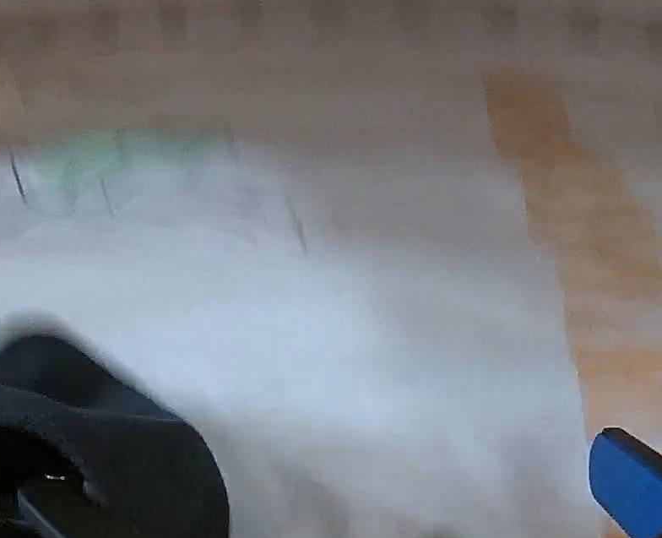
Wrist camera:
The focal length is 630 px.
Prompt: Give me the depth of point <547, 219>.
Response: About 42.5 centimetres.

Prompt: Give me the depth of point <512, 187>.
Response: About 48.2 centimetres.

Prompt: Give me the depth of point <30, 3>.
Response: About 86.9 centimetres.

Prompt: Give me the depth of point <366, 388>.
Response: About 26.7 centimetres.

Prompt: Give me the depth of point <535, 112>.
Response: About 65.4 centimetres.

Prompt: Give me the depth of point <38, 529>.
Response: About 7.7 centimetres.

